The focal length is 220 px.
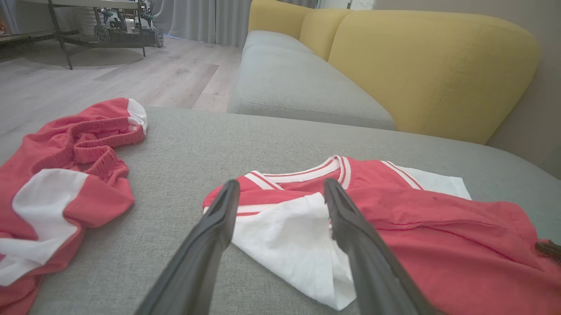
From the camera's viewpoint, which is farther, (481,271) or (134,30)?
(134,30)

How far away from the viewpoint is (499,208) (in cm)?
25.2

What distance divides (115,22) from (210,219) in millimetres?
3012

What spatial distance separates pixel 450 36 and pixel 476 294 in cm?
71.3

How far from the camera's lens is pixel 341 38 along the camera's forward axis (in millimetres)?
1346

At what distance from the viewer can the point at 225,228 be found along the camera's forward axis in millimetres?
80

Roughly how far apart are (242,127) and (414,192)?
0.29 metres

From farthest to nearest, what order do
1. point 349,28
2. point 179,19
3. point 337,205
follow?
point 179,19 → point 349,28 → point 337,205

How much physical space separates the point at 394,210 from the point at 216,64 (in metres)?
2.30

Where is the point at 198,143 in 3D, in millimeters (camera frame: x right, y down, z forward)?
(-124, -11, 330)

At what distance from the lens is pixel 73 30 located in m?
2.26

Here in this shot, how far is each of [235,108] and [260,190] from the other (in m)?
0.47

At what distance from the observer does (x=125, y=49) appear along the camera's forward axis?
2.15m

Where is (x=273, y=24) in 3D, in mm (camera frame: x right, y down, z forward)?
(-61, -1468, 2472)

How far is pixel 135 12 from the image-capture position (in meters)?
2.10

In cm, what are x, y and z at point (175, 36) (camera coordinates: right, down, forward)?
(-155.3, -173.3, 318.4)

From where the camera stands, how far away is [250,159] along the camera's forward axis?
0.31m

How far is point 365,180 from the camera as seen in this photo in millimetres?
284

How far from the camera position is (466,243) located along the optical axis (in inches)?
8.51

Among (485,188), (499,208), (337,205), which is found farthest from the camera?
(485,188)

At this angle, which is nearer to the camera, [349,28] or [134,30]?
[349,28]

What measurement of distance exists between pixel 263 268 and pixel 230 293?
0.03 meters

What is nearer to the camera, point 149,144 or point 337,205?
point 337,205
